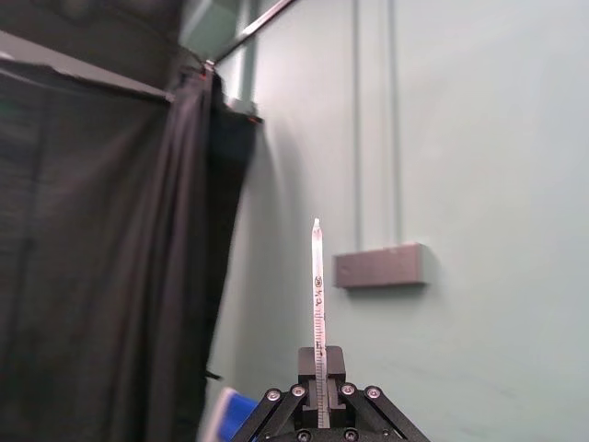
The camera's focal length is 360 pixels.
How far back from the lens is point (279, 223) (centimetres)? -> 129.1 cm
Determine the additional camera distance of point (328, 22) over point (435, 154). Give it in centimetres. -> 43.5 cm
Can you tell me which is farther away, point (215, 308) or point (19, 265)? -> point (215, 308)
